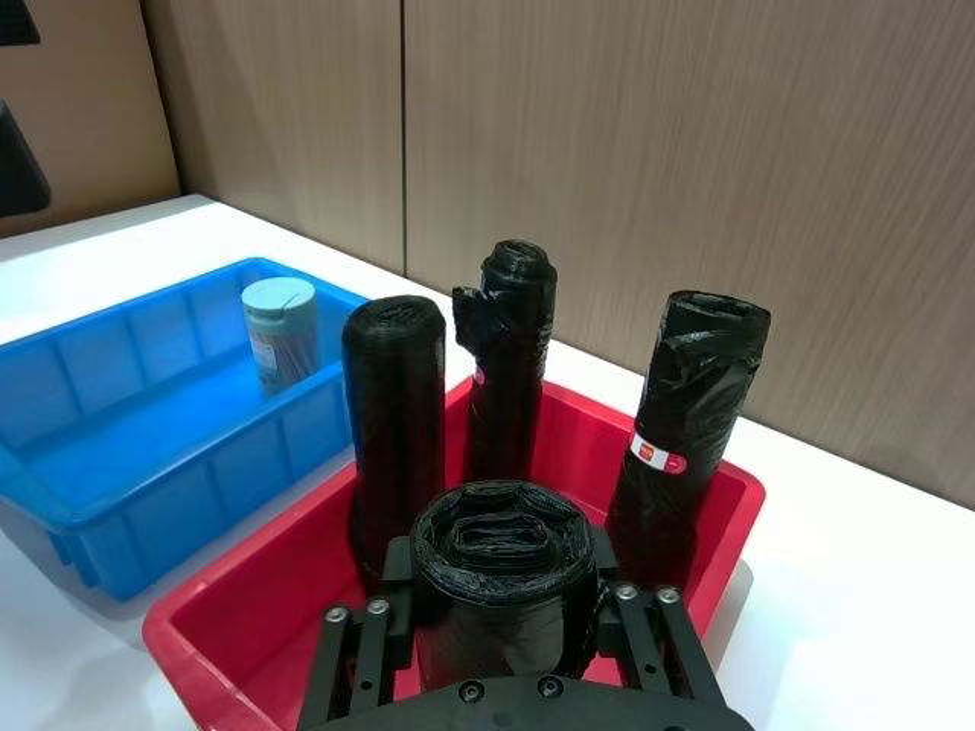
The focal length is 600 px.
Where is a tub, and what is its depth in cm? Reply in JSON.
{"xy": [279, 328], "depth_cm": 41.3}
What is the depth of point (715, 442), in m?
0.280
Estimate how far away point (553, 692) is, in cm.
10.9
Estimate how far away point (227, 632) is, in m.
0.256
